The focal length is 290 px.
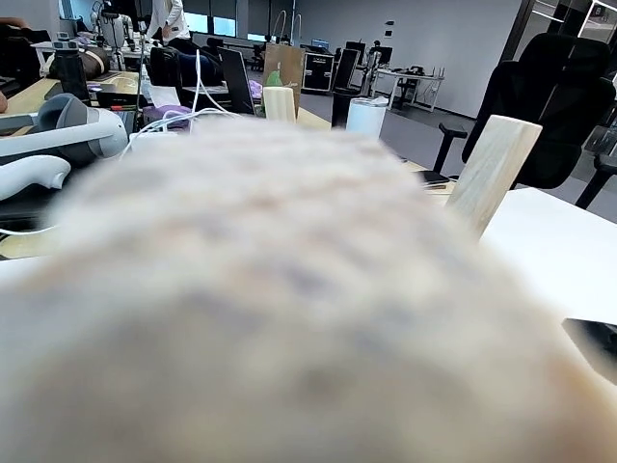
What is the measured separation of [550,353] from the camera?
0.130ft

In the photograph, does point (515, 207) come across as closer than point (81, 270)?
No

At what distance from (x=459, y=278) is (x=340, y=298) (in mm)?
21

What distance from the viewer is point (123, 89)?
1.34 metres

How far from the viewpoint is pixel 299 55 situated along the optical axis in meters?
1.14

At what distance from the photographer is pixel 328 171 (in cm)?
6.3

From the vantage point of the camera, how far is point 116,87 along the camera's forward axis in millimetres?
1365

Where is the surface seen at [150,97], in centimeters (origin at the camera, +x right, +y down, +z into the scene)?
(-45.7, -41.4, 86.1)

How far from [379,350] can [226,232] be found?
0.03 meters

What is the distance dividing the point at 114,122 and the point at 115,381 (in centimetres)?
65.5

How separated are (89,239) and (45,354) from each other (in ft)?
0.05

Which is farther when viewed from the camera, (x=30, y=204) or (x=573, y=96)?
(x=573, y=96)

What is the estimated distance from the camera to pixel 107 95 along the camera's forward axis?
108.1cm

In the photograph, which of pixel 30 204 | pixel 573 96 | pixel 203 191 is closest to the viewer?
pixel 203 191

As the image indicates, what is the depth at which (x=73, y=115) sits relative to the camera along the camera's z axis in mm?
499

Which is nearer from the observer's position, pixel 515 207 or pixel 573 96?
pixel 515 207

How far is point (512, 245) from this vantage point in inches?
19.93

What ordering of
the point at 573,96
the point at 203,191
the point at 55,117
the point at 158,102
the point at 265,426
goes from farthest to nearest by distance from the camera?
the point at 573,96 > the point at 158,102 > the point at 55,117 > the point at 203,191 > the point at 265,426

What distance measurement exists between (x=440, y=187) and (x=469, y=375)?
75.2 centimetres

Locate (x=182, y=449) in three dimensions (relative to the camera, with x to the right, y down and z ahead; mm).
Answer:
(-13, 23, 32)

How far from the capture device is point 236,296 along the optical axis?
39mm

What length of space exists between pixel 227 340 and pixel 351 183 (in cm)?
4.0

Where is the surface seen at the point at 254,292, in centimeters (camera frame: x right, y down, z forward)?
(-0.7, 0.7, 4.0)
